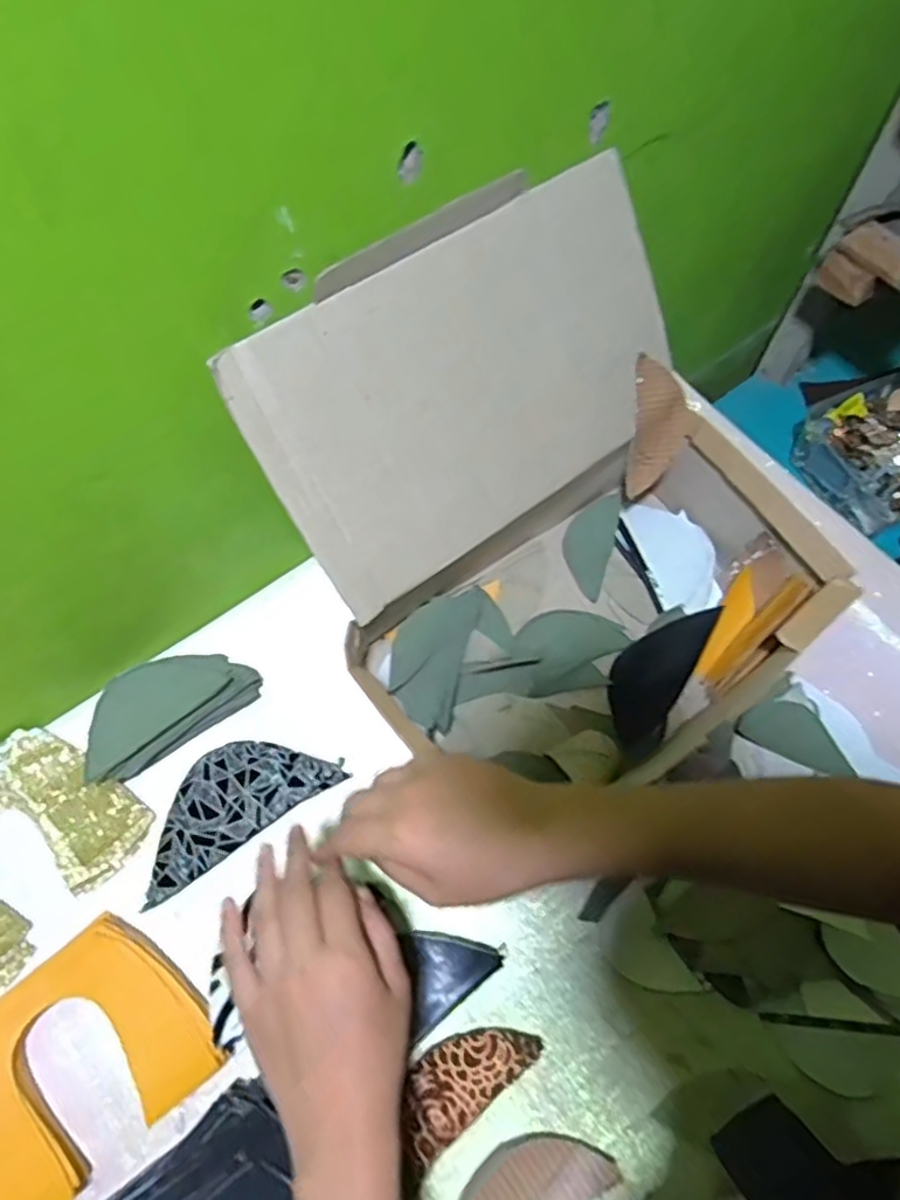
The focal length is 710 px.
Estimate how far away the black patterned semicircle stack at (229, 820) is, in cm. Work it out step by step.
Endpoints: (143, 911), (348, 773)
Actual span ~ 18.4 cm
Span in the image = sqrt((348 - 143)**2 + (911 - 773)**2) = 247 px
Distance = focal length * actual span / span in the image = 710 * 18.4 / 247 = 52.9 cm
